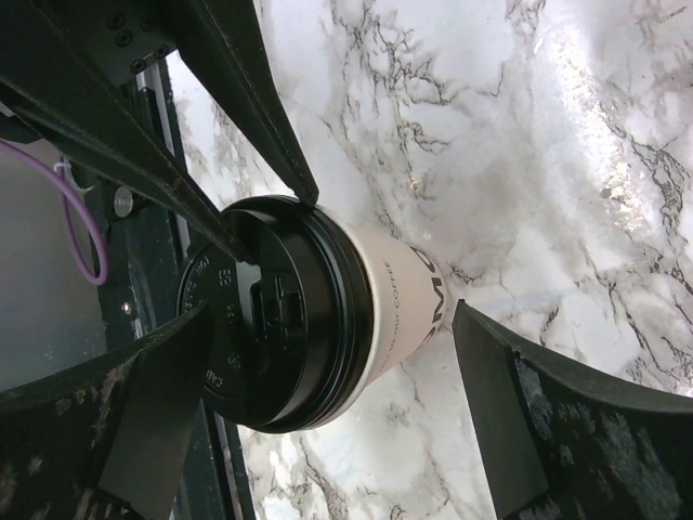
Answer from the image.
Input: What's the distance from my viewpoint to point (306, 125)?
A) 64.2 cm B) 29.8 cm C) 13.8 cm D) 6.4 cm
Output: B
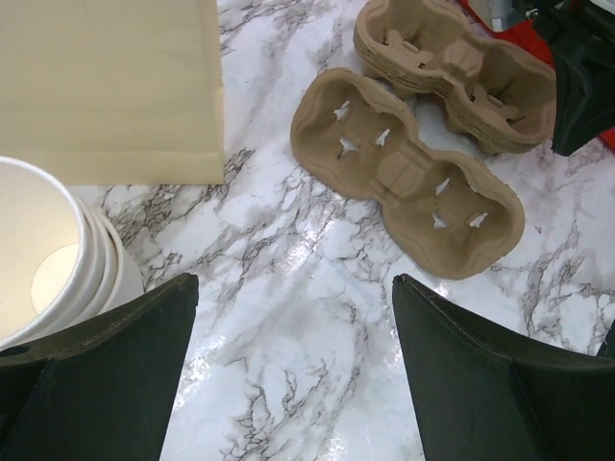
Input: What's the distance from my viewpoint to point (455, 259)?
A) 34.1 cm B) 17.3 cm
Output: A
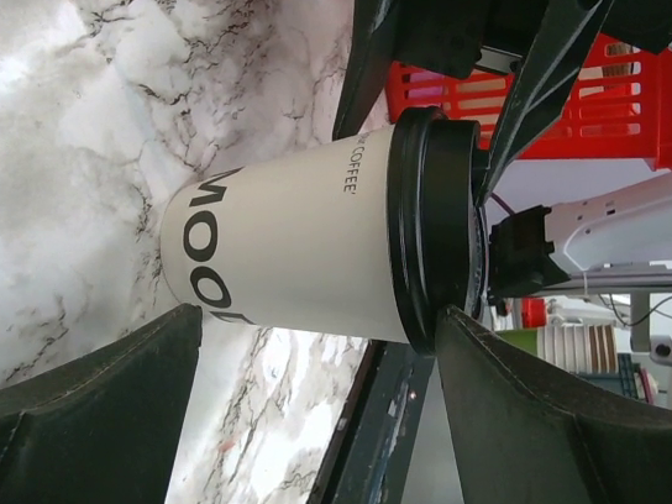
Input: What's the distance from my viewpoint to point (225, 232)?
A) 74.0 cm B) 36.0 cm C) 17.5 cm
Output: C
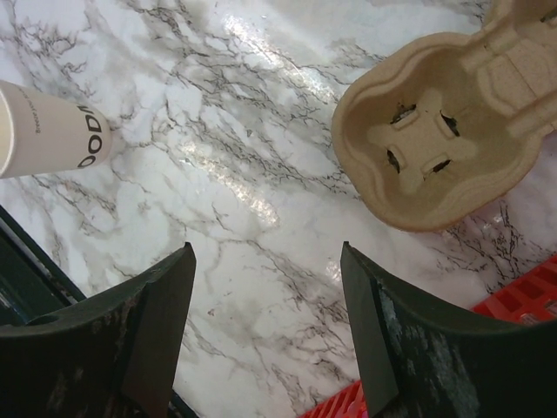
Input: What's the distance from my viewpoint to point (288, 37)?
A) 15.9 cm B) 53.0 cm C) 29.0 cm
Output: C
